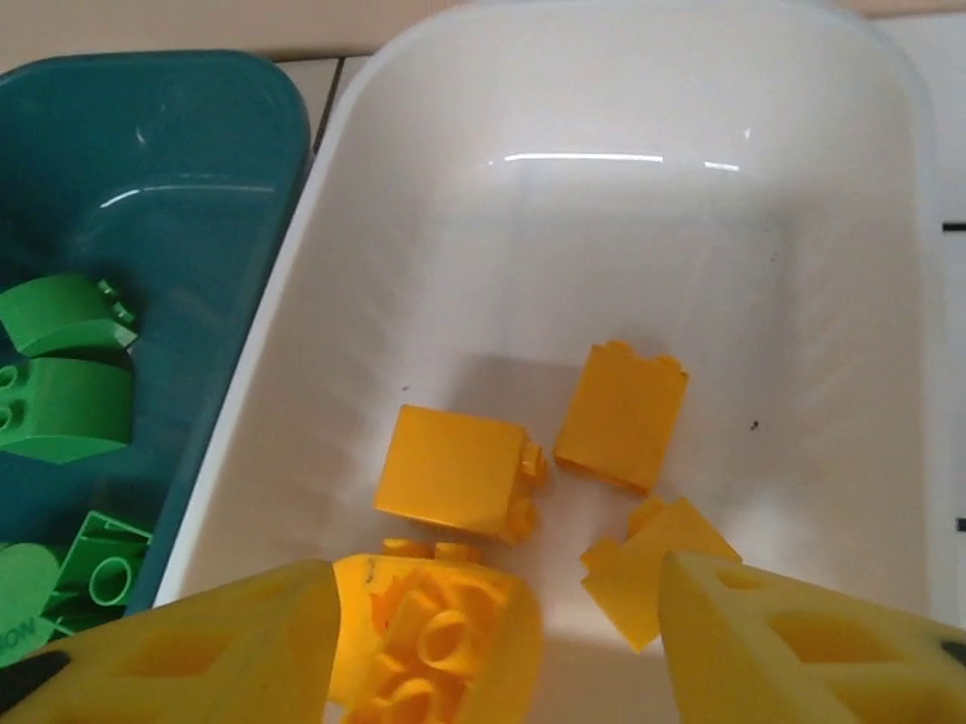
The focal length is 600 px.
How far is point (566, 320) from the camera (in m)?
0.215
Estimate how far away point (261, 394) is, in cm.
16.0
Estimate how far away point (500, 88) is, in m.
0.203
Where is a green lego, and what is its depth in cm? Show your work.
Position in the image: (65, 408)
Edges: (66, 359), (66, 462)
Apparent size = 462 - 359 = 103 px
Actual size ~ 4.0 cm
Distance from the camera = focal length * actual size / apparent size = 600 * 4.0 / 103 = 23.3 cm
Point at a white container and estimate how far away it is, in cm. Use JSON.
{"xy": [692, 181], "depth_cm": 22.1}
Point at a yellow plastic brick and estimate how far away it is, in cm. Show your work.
Position in the image: (622, 579)
Edges: (603, 610), (704, 519)
Apparent size = sqrt((704 - 603)**2 + (610 - 519)**2) = 136 px
Actual size ~ 3.4 cm
Distance from the camera = focal length * actual size / apparent size = 600 * 3.4 / 136 = 15.0 cm
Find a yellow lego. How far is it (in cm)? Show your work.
Position in the image: (619, 426)
Edges: (601, 477), (639, 356)
Apparent size = sqrt((639 - 601)**2 + (477 - 356)**2) = 127 px
Actual size ~ 4.0 cm
Distance from the camera = focal length * actual size / apparent size = 600 * 4.0 / 127 = 18.9 cm
